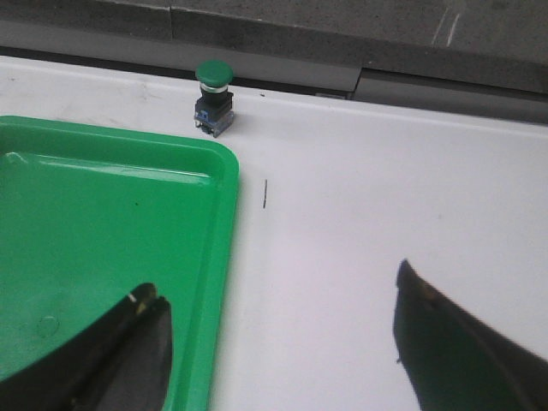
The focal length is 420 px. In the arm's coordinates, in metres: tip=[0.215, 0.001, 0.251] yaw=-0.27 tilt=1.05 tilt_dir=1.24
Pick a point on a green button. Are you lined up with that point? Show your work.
Green button: at (214, 73)
Going straight down, the gripper lands: below the picture
Gap right in the picture ≈ -0.048 m
Gap up in the picture ≈ 0.320 m
Picture right, in the arm's axes = (cos(yaw), sin(yaw)) = (cos(-0.27), sin(-0.27)) = (0.964, -0.267)
Picture up, in the arm's axes = (-sin(yaw), cos(yaw)) = (0.267, 0.964)
Move = gap right × picture right + gap up × picture up = -0.048 × (0.964, -0.267) + 0.320 × (0.267, 0.964) = (0.039, 0.321) m
New position = tip + move = (0.215, 0.001) + (0.039, 0.321) = (0.254, 0.322) m
Distance to move = √(0.039² + 0.321²) = 0.323 m
Lined up (within 0.02 m)? 0.323 ≥ 0.02, so no
